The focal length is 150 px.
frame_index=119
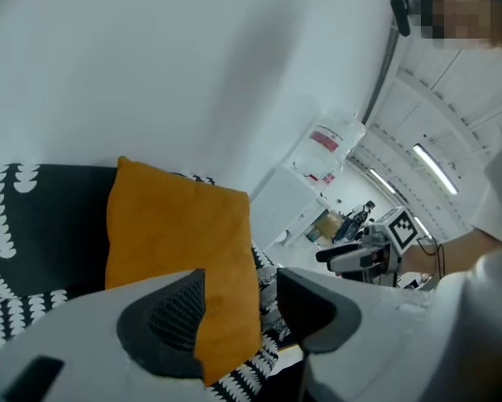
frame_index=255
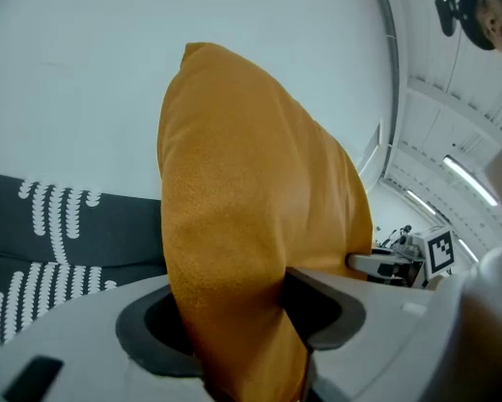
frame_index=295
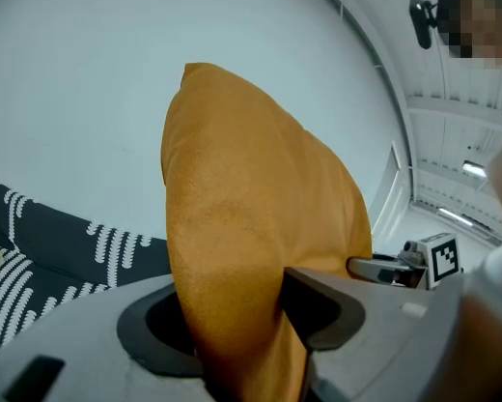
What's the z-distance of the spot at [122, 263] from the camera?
The depth is 51.2 cm.
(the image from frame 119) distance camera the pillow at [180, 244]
The pillow at [180, 244] sits about 25.5 cm away.
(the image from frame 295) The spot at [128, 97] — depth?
The depth is 39.5 cm.
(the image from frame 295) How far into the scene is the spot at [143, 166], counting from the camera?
Around 52.1 cm.
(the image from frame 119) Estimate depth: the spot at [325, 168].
77.1 cm from the camera.
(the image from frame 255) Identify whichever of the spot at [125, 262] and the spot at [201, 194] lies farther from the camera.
That would be the spot at [125, 262].
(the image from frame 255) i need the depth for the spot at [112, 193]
Its depth is about 40.2 cm.
